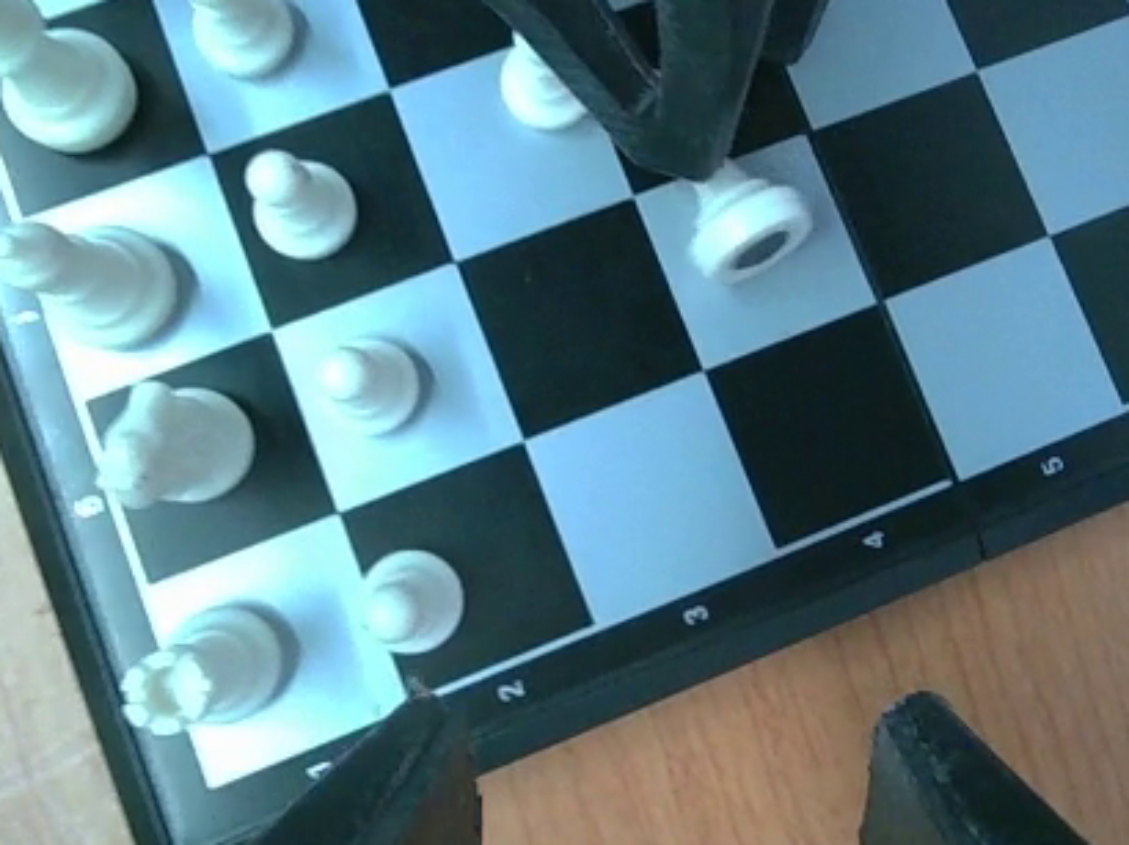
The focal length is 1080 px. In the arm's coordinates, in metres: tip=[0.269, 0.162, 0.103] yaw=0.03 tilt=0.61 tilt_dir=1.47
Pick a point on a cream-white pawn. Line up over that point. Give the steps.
Cream-white pawn: pixel (246, 28)
Where the gripper would land: (629, 658)
Offset right in the image: about -0.062 m
Offset up in the image: about 0.099 m
Image right, in the arm's axes = (cos(yaw), sin(yaw)) = (cos(0.03), sin(0.03)) = (1.000, 0.030)
Image up, in the arm's axes = (-sin(yaw), cos(yaw)) = (-0.030, 1.000)
Move = offset right * image right + offset up * image up = -0.062 * (1.000, 0.030) + 0.099 * (-0.030, 1.000) = (-0.065, 0.097) m
New position = tip + move = (0.269, 0.162) + (-0.065, 0.097) = (0.204, 0.259) m
Length of the move = sqrt((-0.065)^2 + 0.097^2) = 0.117 m
Lined up before moving (within 0.02 m)? 0.117 >= 0.02, so no
